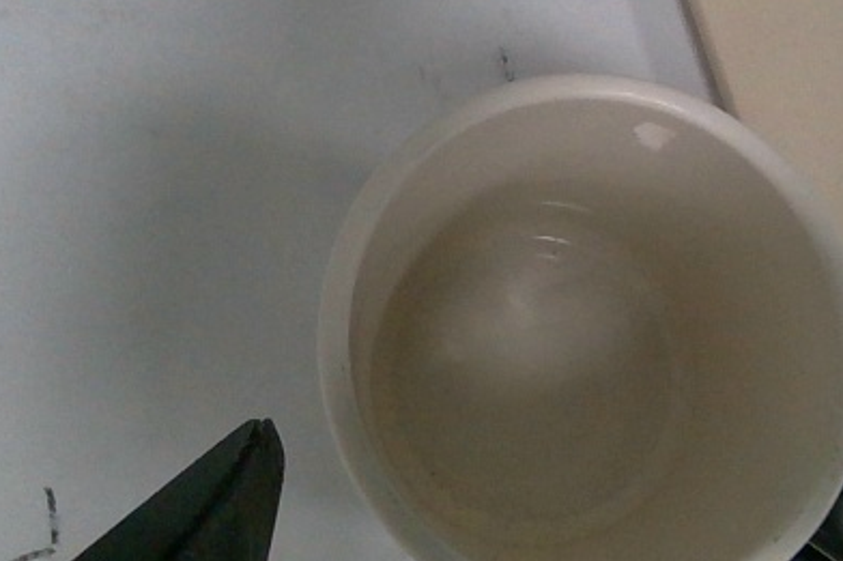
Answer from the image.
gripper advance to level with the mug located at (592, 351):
10.7 cm
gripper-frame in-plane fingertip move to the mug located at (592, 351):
0.6 cm right, 6.9 cm down
